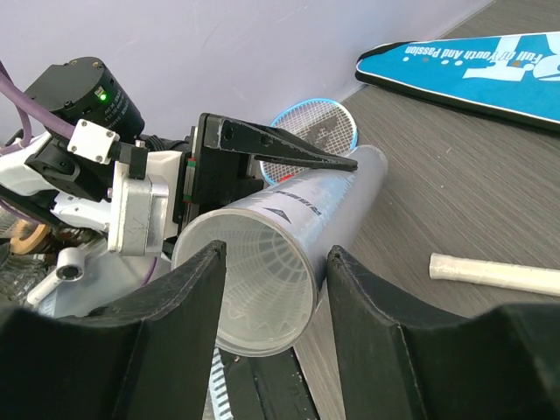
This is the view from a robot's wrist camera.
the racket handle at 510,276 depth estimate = 360 mm
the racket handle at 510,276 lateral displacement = Right by 245 mm
